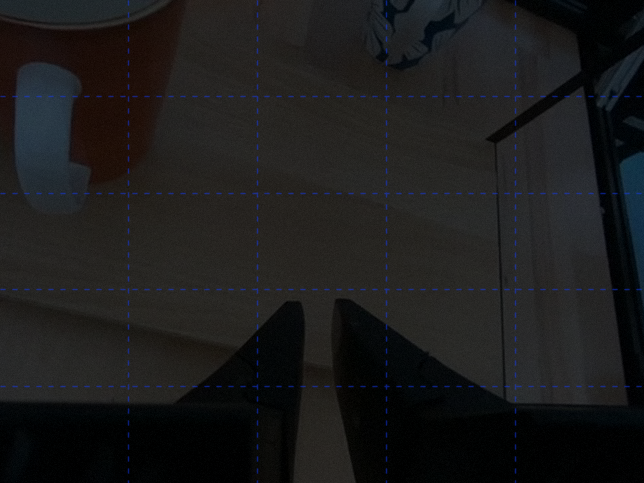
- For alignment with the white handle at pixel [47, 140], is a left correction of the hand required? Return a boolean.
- True
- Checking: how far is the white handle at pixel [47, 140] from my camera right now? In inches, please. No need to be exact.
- Roughly 5 inches.
